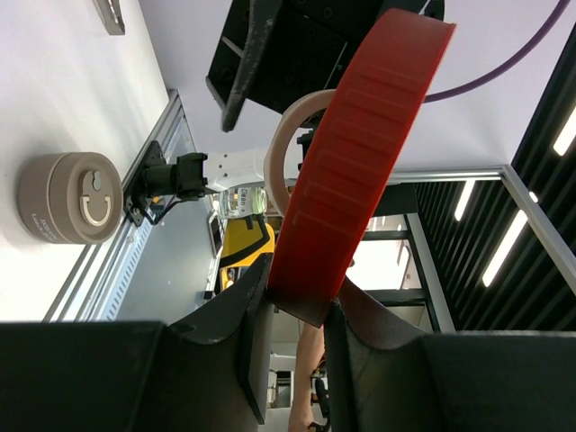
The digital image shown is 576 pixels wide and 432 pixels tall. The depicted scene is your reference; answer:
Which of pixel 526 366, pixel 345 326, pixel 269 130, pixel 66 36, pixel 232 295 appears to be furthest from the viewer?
pixel 269 130

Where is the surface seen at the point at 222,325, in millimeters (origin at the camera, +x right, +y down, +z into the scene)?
(-15, 23, 75)

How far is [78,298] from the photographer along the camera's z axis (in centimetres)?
49.5

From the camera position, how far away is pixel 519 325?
9.663ft

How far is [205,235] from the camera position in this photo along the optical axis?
110.9cm

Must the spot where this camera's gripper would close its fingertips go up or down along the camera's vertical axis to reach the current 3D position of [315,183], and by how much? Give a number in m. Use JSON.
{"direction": "up", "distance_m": 0.028}

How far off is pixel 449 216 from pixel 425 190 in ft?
2.50

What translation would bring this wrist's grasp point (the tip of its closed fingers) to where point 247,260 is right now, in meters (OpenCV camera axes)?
(-0.239, 0.215, 1.732)

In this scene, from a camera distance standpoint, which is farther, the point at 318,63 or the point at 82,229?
the point at 82,229

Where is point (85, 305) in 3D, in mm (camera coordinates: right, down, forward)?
(-303, 130, 510)

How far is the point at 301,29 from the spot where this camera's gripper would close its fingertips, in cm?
11.9

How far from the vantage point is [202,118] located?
3.148ft

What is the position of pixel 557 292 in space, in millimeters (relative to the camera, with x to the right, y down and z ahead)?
(1925, 554, 2525)

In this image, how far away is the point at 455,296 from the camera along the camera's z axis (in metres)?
4.14

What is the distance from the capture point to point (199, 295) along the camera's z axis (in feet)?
3.38

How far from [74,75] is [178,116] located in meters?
0.41

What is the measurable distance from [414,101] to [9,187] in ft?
1.49

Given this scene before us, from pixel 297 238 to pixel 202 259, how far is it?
103.0 centimetres

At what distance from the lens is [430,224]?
4744 millimetres

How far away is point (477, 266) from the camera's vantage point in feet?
11.93

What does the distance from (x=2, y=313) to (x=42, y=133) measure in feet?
0.71

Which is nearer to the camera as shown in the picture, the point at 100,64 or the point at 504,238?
the point at 100,64

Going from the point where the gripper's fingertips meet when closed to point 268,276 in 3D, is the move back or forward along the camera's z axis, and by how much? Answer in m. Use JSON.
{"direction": "back", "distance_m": 0.036}

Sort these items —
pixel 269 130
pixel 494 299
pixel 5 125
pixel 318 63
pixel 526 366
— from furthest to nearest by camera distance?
pixel 494 299 → pixel 269 130 → pixel 5 125 → pixel 318 63 → pixel 526 366

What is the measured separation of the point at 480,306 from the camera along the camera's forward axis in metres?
3.61

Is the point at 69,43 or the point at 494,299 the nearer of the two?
the point at 69,43

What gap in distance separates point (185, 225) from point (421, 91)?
90.3 centimetres
